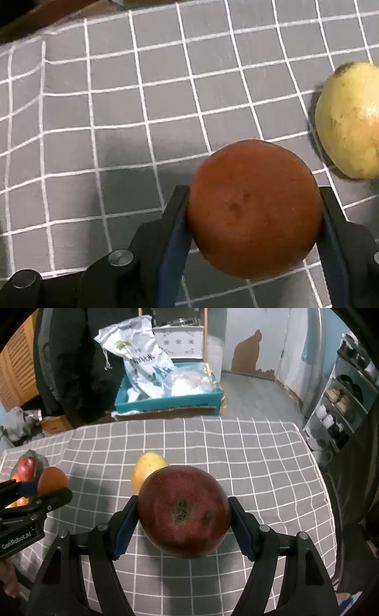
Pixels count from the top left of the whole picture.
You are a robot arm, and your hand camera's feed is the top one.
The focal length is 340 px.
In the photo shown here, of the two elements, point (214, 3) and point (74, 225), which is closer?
point (74, 225)

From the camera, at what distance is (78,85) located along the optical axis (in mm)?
253

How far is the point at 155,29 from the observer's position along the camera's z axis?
26.5cm

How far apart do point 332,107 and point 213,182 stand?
14.3 centimetres

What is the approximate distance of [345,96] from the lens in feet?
0.644

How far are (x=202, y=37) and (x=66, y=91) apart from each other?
11.9 cm

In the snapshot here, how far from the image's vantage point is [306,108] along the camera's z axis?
25.3 centimetres

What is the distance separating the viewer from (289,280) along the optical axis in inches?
8.19

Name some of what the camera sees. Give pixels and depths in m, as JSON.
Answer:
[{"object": "yellow pear", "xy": [364, 120], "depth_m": 0.188}, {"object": "grey checked cloth", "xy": [144, 89], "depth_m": 0.258}]

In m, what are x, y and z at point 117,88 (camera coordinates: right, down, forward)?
(-0.058, -0.049, 0.256)

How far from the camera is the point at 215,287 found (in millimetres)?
206

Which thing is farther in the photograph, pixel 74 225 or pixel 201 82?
pixel 201 82

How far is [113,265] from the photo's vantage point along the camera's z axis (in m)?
0.079

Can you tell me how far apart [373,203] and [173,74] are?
18.5 centimetres

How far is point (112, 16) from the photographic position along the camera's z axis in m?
0.264

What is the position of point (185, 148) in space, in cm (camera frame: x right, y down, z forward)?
(-0.3, -0.4, 24.4)

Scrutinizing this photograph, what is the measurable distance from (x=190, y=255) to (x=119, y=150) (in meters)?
0.088

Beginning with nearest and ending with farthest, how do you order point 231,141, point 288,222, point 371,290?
point 371,290
point 288,222
point 231,141
